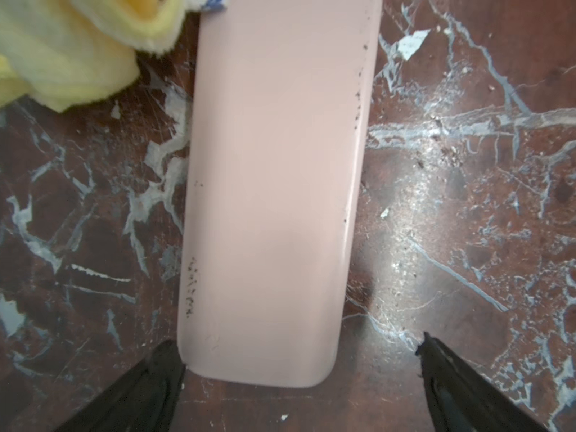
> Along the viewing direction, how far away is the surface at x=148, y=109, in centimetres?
about 12.5cm
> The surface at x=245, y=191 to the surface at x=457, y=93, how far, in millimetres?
about 113mm
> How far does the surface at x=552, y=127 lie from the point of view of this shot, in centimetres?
about 11.4cm
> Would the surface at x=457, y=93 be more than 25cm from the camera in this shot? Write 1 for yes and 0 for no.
0
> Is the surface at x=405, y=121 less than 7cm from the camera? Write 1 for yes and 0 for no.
0
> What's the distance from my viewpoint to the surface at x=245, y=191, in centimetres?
about 9.5cm
